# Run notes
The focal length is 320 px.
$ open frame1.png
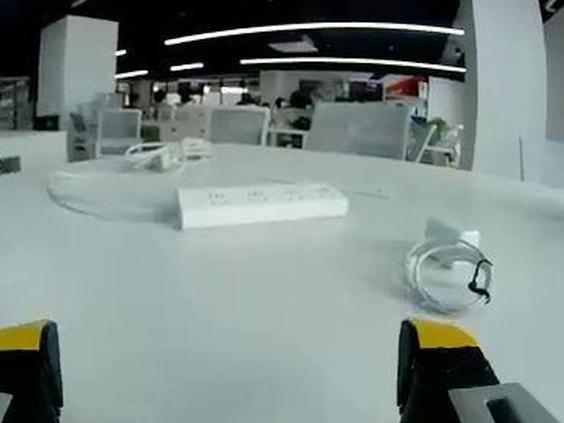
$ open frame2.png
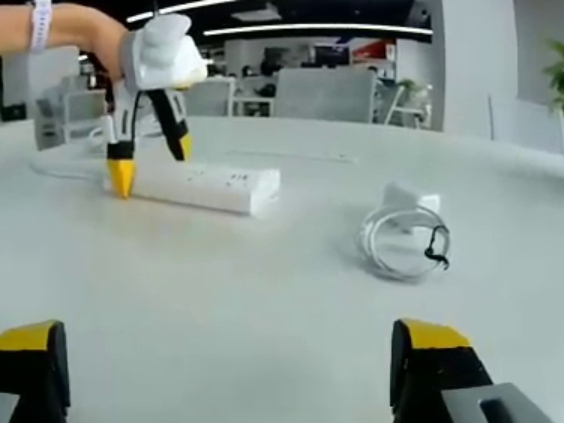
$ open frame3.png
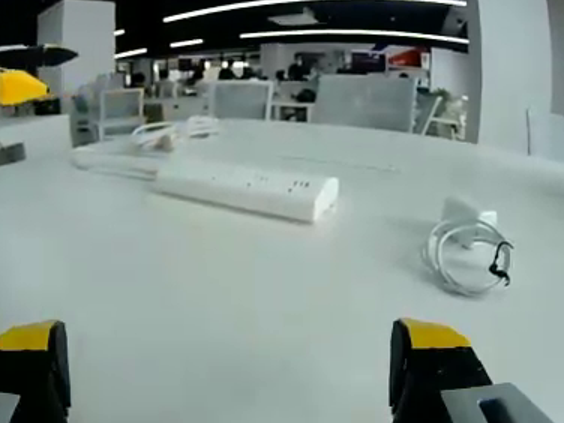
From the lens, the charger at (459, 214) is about 0.26 m away.
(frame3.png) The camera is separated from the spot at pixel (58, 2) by 2.98 m.
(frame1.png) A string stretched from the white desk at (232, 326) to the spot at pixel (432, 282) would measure 0.16 m.
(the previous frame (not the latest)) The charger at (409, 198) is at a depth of 0.27 m.
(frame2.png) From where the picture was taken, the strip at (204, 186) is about 0.31 m away.
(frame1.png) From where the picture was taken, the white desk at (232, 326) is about 0.18 m away.
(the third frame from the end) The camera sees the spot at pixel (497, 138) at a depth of 2.04 m.
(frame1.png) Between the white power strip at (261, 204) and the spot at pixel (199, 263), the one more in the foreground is the spot at pixel (199, 263).
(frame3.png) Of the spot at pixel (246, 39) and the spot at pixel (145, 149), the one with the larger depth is the spot at pixel (246, 39).
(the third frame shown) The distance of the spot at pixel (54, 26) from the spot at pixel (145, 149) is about 4.66 m.
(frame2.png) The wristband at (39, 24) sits 0.20 m from the camera.
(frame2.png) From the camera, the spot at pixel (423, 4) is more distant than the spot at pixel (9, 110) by 0.55 m.
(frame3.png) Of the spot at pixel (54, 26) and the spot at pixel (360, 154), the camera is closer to the spot at pixel (360, 154).
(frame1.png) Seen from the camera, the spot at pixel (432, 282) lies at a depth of 0.23 m.
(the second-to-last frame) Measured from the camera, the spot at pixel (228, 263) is 0.22 m away.
